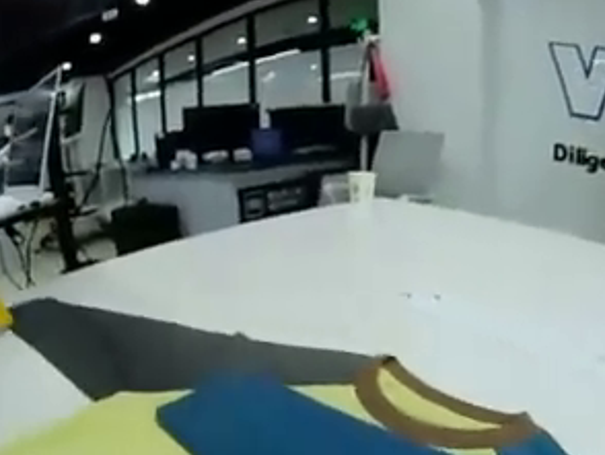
pixel (116, 145) depth from viewpoint - 6.5 m
pixel (50, 322) to pixel (116, 145) dist - 6.8 m
straight-line distance pixel (457, 44) to pixel (461, 5) - 0.3 m
camera-to-pixel (50, 322) distance - 0.5 m
pixel (412, 198) depth value - 2.2 m
